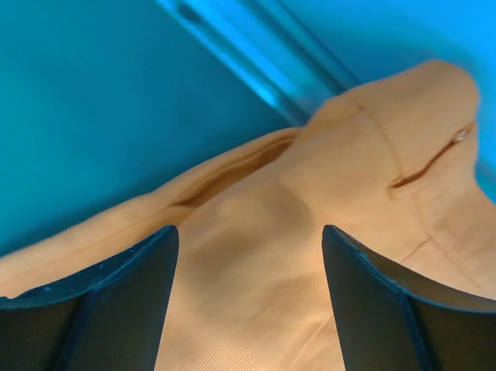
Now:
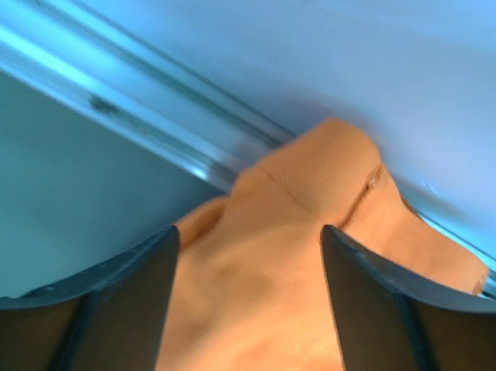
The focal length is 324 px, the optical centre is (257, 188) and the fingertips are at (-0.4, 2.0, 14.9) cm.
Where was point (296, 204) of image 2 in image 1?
[382, 140]
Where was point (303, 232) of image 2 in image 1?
[377, 174]
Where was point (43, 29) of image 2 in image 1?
out of view
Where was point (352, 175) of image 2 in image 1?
[445, 122]
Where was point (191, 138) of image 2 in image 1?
[265, 63]
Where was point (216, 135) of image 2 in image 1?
[290, 68]
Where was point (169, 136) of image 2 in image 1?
[245, 55]
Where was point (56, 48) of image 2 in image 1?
out of view
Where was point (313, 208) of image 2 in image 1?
[397, 149]
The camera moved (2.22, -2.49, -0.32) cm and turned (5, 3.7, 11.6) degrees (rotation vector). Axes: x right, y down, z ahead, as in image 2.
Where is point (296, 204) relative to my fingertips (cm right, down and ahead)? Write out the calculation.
In image 1: (382, 140)
Lens distortion: small
With the camera's turn undone = (382, 140) rotated by (-5, -3.7, -11.6) degrees = (348, 148)
Shift in y = 148 − 204 = -56 px
Pixels from centre = 148 − 188 = -40 px
Depth = (focal length × move down − pixels from centre × move ahead) / shift = (324 × (-2.49) − (-40) × (-0.32)) / (-56) = (-806.76 − 12.8) / (-56) = -819.56 / (-56) = 14.6 cm
Right of the camera = (x − centre x) × depth / focal length = (296 − 257) × 14.6 / 324 = 1.8 cm
Down from the camera = (y − centre y) × depth / focal length = (204 − 188) × 14.6 / 324 = 0.7 cm
Offset = (right, down, depth) − fingertips = (1.8, 0.7, 14.6) − (-0.4, 2.0, 14.9) = (2.2, -1.3, -0.3) cm
Between the fingers? maybe
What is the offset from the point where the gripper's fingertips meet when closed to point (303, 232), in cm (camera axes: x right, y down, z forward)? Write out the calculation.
In image 1: (377, 174)
Lens distortion: small
With the camera's turn undone = (377, 174) rotated by (-5, -3.7, -11.6) degrees = (351, 181)
Shift in y = 181 − 232 = -51 px
Pixels from centre = 181 − 188 = -7 px
Depth = (focal length × move down − pixels from centre × move ahead) / shift = (324 × (-2.49) − (-7) × (-0.32)) / (-51) = (-806.76 − 2.24) / (-51) = -809 / (-51) = 15.9 cm
Right of the camera = (x − centre x) × depth / focal length = (303 − 257) × 15.9 / 324 = 2.3 cm
Down from the camera = (y − centre y) × depth / focal length = (232 − 188) × 15.9 / 324 = 2.2 cm
Offset = (right, down, depth) − fingertips = (2.3, 2.2, 15.9) − (-0.4, 2.0, 14.9) = (2.7, 0.2, 1.0) cm
Between the fingers? maybe
